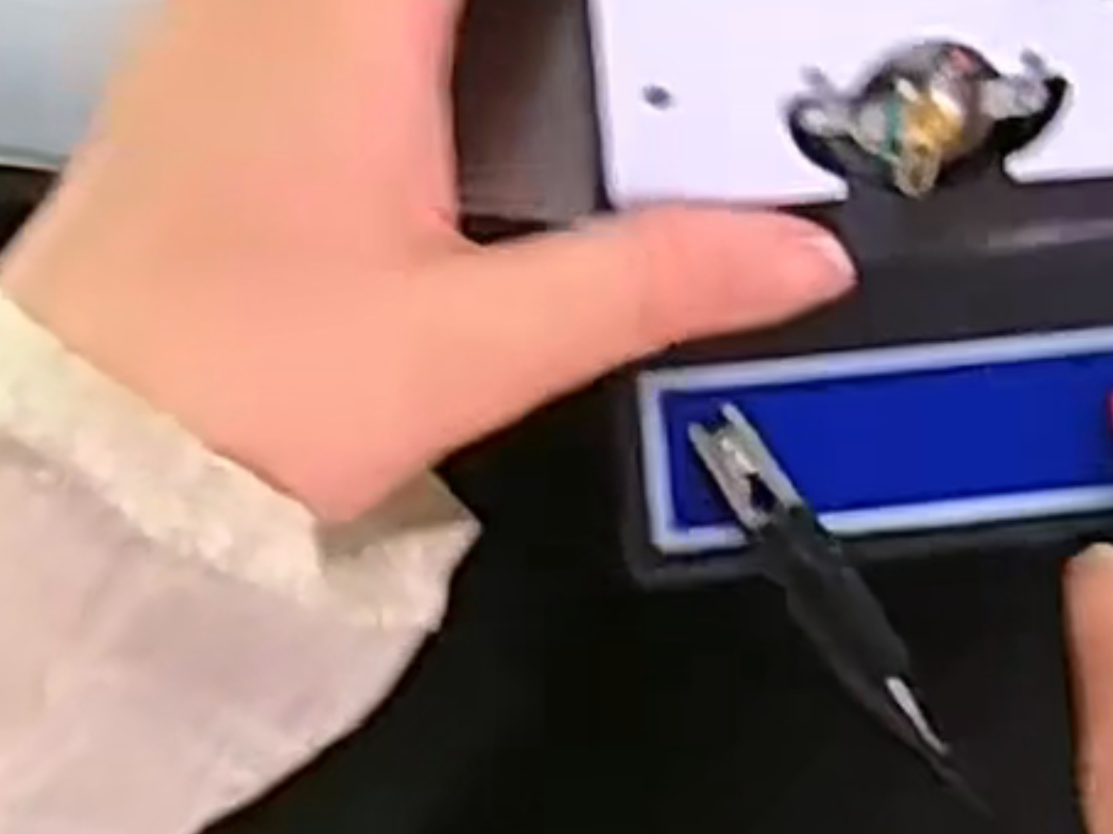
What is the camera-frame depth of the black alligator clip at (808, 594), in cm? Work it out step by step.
Edge pixels: (710, 420), (951, 784)
Actual size across the view ≈ 6.2 cm
Apparent size = √((951 - 710)² + (784 - 420)²) = 437 px
Focal length ≈ 1800 px
Depth = focal length × actual size / apparent size = 1800 × 6.2 / 437 = 25.5 cm
